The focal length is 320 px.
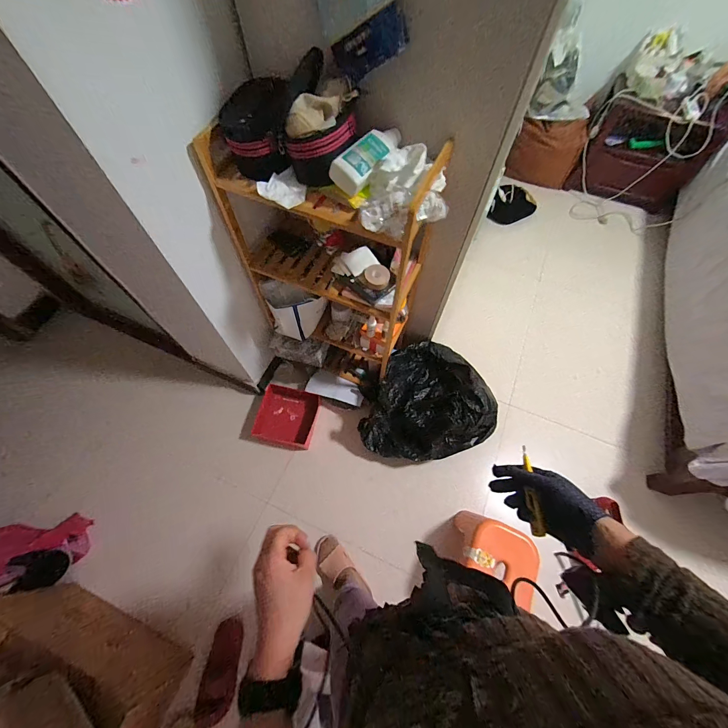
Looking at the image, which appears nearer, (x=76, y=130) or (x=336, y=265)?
(x=76, y=130)

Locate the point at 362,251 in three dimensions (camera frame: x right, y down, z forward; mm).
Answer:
(-4, -346, 988)

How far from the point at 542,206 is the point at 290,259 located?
2139mm

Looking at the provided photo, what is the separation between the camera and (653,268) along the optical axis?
210.0 cm

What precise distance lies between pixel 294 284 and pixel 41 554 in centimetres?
137.2

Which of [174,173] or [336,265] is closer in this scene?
[174,173]

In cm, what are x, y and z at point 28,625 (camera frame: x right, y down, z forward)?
(-95.3, 74.4, 91.0)

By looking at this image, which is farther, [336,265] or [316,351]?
[316,351]

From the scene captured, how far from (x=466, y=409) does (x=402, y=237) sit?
813mm

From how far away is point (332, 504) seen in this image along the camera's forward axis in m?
1.468

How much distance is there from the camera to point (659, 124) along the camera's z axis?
75.48 inches

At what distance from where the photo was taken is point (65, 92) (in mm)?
488

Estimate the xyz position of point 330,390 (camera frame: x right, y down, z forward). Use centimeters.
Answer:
(-16.0, 12.6, 153.1)

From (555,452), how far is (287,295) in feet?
4.764

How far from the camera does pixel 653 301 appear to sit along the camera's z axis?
1991mm

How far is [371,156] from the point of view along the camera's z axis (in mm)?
699

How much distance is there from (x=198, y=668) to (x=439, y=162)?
185.3 centimetres

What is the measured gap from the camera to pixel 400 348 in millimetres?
1494

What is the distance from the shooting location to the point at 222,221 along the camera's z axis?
0.883 m

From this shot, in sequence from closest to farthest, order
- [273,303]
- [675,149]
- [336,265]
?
[336,265]
[273,303]
[675,149]

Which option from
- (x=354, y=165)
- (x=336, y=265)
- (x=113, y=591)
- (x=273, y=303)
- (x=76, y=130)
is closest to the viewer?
(x=76, y=130)

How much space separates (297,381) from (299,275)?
0.608 m

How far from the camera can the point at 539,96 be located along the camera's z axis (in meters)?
2.036
